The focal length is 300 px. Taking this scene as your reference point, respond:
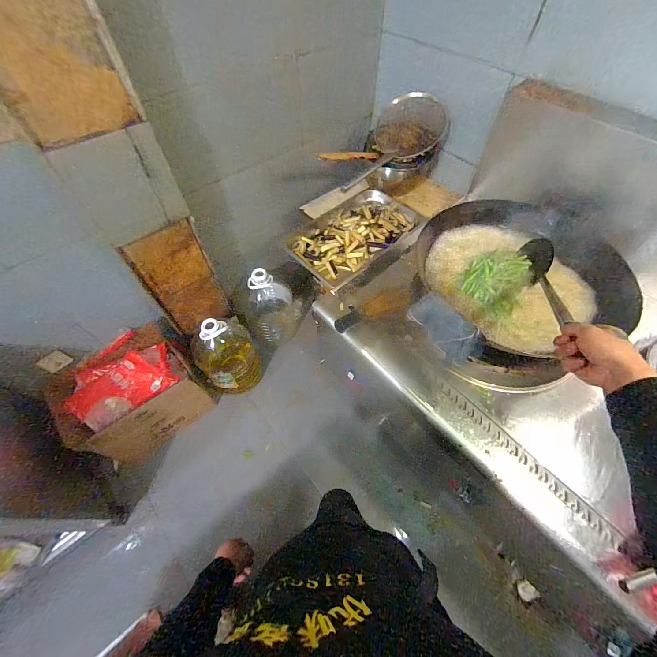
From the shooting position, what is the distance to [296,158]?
1.41 m

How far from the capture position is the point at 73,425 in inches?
46.11

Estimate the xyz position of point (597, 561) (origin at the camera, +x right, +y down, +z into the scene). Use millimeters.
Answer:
(544, 473, 613)

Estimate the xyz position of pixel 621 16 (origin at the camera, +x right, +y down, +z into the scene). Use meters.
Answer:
(0.814, -0.868, 0.842)

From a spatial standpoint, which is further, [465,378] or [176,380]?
[176,380]

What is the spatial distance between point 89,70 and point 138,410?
3.873ft

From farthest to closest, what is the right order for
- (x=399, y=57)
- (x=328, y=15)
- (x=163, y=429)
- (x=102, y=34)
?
(x=163, y=429)
(x=399, y=57)
(x=328, y=15)
(x=102, y=34)

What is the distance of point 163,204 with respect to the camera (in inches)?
38.89

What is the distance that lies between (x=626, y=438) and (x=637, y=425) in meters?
0.02

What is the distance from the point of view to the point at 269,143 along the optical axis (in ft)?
4.32

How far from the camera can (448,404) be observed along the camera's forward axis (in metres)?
0.79

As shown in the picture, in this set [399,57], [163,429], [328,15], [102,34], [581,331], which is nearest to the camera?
[581,331]

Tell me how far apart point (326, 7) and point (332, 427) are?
67.86 inches

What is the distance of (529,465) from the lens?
29.10 inches

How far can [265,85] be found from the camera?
1.16m

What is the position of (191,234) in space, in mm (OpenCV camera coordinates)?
(-513, -353, 1134)

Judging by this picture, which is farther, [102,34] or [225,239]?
[225,239]

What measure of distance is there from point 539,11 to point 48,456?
2150 millimetres

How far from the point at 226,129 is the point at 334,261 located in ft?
2.19

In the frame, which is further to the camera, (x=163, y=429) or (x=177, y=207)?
(x=163, y=429)

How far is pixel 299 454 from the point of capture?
61.03 inches

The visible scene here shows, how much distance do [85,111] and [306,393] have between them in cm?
132.8

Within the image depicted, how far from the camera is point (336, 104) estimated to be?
4.391 ft
